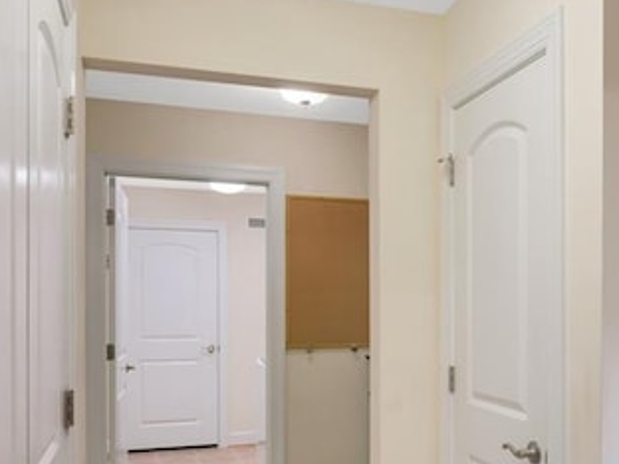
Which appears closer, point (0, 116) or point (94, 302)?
point (0, 116)

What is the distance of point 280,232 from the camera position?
407 centimetres

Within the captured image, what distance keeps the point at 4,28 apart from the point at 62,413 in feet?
3.29

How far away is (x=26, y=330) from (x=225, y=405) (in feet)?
17.7

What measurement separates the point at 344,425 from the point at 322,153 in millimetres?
1646

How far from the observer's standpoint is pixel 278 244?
4.06 m

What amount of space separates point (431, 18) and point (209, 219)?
430cm

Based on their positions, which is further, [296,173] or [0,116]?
[296,173]

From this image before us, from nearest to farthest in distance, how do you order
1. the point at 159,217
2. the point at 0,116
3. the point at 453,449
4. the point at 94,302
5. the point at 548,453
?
the point at 0,116 → the point at 548,453 → the point at 453,449 → the point at 94,302 → the point at 159,217

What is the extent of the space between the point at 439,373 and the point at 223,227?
4372mm

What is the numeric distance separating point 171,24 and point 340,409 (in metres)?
2.48

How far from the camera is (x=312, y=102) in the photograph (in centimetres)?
382

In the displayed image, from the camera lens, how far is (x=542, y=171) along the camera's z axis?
6.27 ft

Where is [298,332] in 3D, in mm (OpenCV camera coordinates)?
(-53, 597, 4092)

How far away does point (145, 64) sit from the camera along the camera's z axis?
2.44 m

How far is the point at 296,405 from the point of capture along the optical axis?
13.2ft

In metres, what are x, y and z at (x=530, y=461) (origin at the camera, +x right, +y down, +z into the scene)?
(0.64, 0.67, 1.90)

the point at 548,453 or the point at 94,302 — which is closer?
the point at 548,453

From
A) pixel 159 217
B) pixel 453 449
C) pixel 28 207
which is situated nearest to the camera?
pixel 28 207

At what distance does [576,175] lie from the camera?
1.73 meters

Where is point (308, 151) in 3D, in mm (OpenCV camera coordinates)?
(10, -477, 4201)

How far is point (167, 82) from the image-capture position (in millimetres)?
3619

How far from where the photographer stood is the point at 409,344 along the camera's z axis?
2.54 meters
